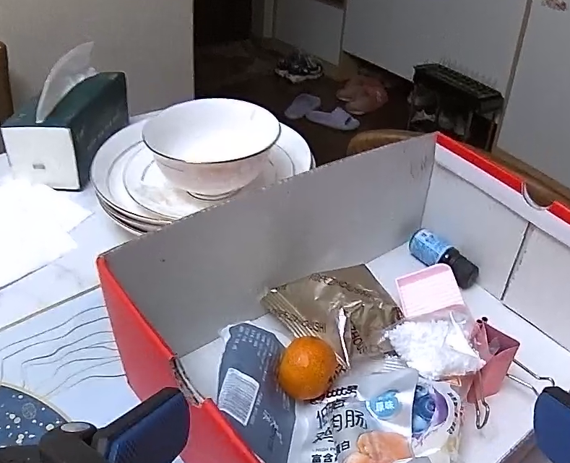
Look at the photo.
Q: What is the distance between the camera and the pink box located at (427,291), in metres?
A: 0.385 m
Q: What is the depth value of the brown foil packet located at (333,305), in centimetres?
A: 34.1 cm
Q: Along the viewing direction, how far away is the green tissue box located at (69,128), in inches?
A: 19.4 in
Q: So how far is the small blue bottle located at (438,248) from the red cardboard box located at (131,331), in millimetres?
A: 267 mm
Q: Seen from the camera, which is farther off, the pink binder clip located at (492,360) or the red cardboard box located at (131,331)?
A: the pink binder clip
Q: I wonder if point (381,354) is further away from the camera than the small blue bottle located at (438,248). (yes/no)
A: no
